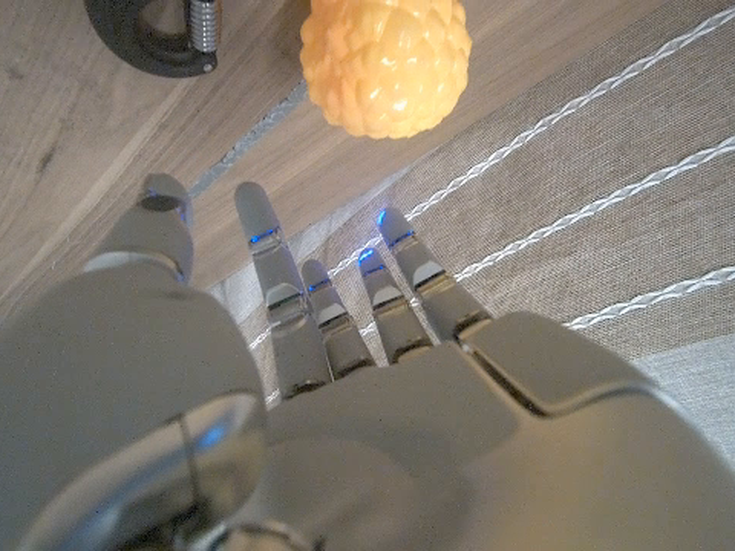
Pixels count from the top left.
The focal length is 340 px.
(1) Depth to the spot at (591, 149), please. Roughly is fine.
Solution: approx. 393 mm
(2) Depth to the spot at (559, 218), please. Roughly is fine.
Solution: approx. 412 mm
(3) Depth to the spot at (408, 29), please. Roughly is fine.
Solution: approx. 156 mm
